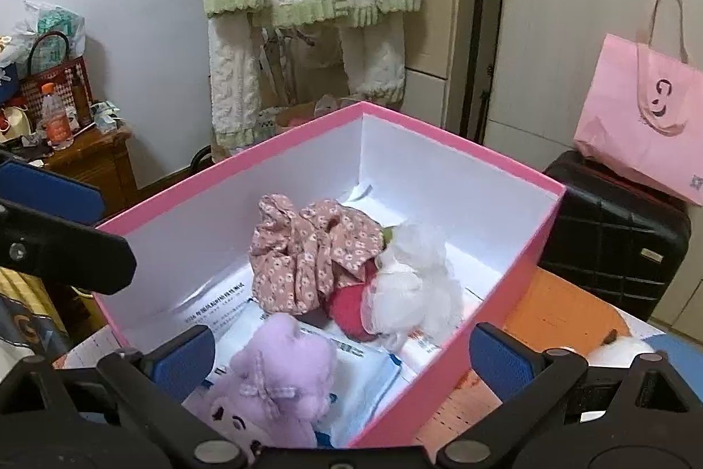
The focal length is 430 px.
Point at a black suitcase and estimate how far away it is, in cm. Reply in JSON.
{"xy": [616, 232], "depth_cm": 71.3}
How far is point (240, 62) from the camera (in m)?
0.899
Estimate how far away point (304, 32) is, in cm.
128.4
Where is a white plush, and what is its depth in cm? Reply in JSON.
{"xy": [621, 349], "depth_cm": 22.3}
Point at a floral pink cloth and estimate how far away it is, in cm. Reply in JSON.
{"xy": [314, 255], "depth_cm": 28.7}
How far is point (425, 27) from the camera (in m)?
1.098
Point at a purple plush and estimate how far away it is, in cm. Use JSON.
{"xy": [285, 374], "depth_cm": 21.2}
